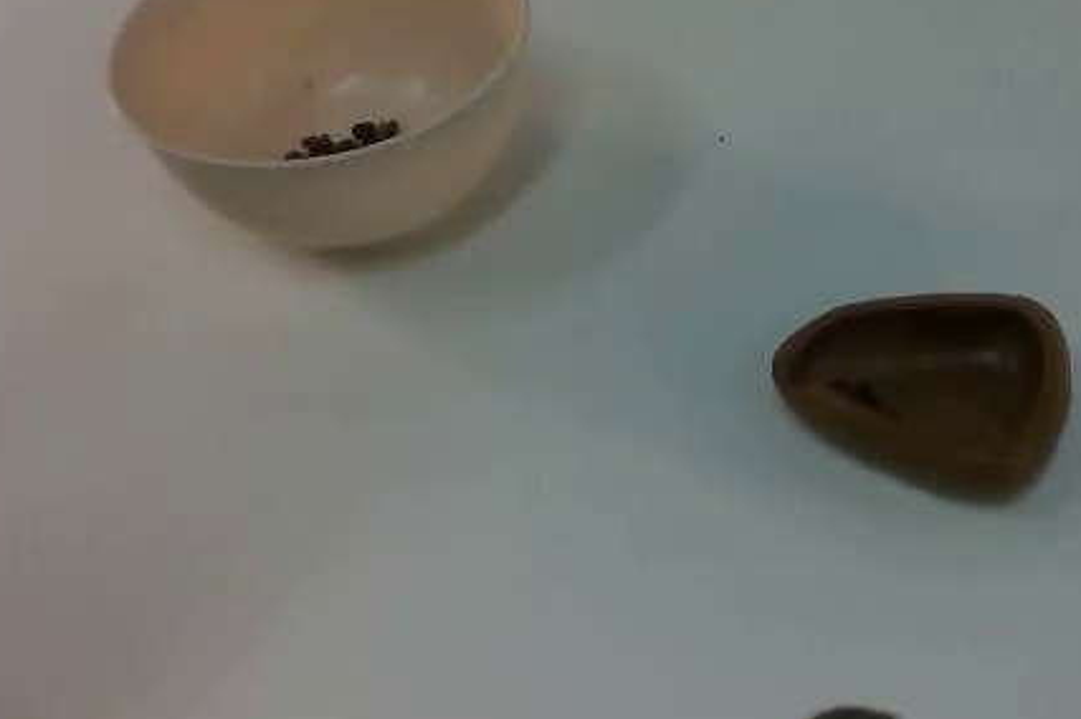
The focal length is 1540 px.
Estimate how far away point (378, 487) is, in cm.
49.4
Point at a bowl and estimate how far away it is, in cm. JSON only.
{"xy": [322, 24], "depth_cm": 60.3}
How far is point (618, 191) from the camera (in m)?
0.58
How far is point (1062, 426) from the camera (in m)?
0.48
